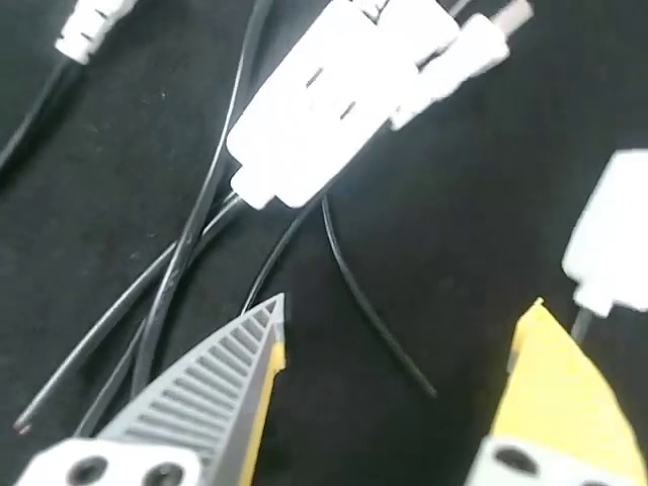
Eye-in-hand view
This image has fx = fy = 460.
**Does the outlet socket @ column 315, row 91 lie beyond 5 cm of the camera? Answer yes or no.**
Yes

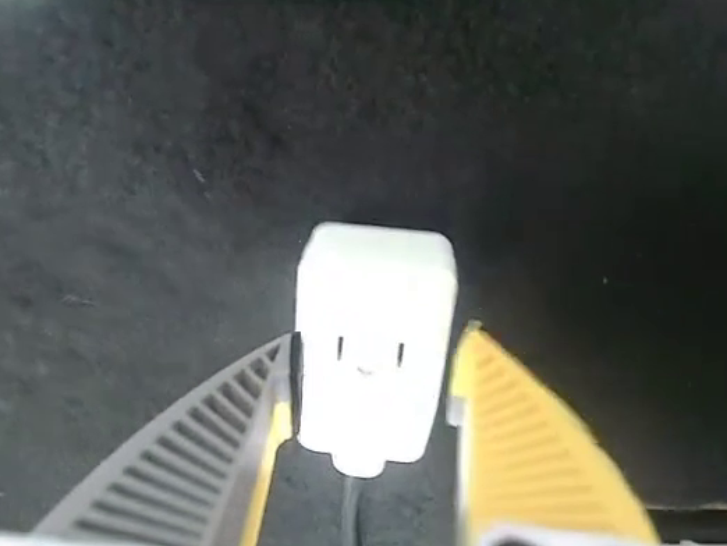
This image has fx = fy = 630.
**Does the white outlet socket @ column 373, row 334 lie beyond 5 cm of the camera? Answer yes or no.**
Yes

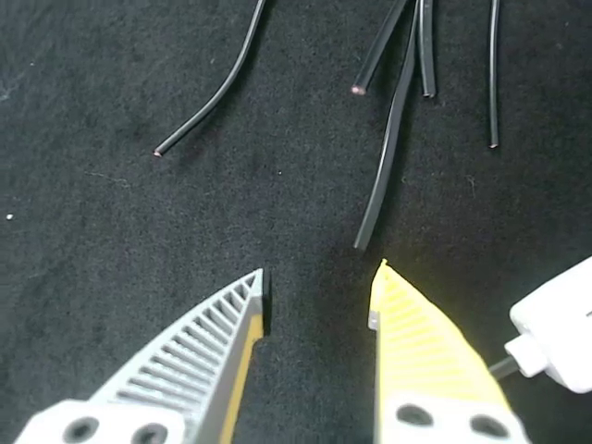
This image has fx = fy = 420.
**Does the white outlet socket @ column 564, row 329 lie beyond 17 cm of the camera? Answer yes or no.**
No

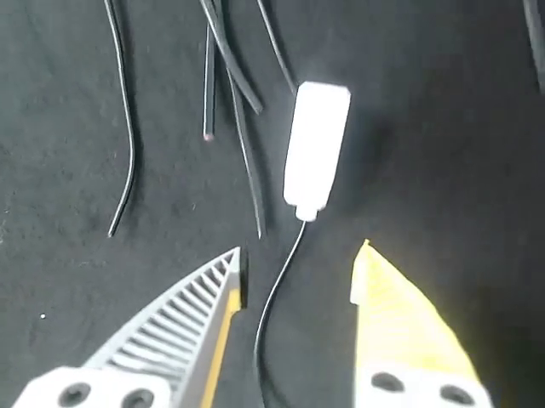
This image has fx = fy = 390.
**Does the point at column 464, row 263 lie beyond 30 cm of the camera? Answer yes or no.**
No

